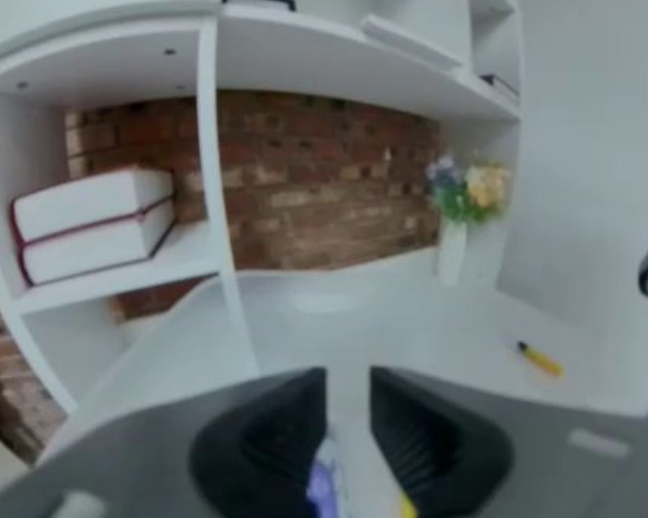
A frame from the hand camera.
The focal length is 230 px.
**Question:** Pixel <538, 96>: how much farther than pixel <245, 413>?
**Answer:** around 31.3 cm

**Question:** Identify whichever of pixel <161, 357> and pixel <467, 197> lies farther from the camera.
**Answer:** pixel <467, 197>

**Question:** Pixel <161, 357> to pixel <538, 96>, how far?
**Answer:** around 85.7 cm

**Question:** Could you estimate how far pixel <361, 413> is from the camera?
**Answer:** around 30.8 cm

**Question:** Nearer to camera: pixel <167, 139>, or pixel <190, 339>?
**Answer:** pixel <190, 339>

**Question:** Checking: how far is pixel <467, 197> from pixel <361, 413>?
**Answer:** around 54.7 cm

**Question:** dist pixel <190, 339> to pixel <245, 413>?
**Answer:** around 18.1 cm

